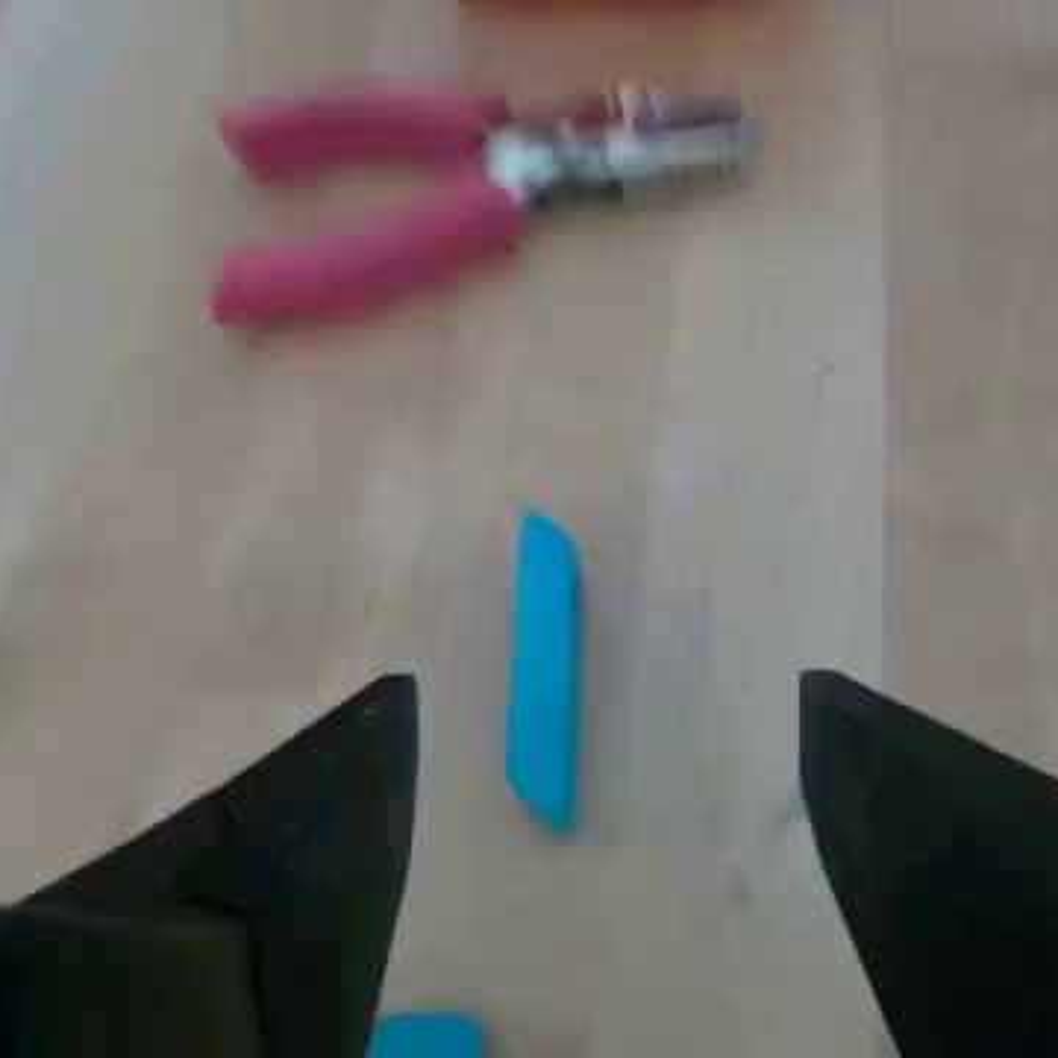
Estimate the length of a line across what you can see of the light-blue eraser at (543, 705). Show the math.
True size ≈ 5.9 cm
Endpoints: (543, 515), (543, 821)
Size in pixels = 821 − 515 = 306 px
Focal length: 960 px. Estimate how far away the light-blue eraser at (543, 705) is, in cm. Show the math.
Depth = focal length × true size / size in pixels = 960 × 5.9 / 306 = 18.5 cm
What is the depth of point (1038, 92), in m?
0.227
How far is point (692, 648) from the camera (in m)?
0.182
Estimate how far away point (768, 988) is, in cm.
15.6
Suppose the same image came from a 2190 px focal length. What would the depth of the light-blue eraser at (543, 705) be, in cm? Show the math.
Depth = focal length × true size / size in pixels = 2190 × 5.9 / 306 = 42.2 cm
